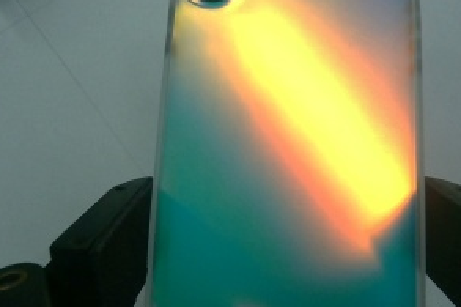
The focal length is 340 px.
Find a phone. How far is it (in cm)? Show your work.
Position in the image: (287, 271)
Endpoints: (156, 181), (420, 181)
Apparent span = 420 − 156 = 264 px
Physical span ≈ 6.5 cm
Depth = focal length × physical span / apparent span = 340 × 6.5 / 264 = 8.4 cm
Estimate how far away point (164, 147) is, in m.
0.086
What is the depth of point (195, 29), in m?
0.089
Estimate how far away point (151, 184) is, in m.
0.085
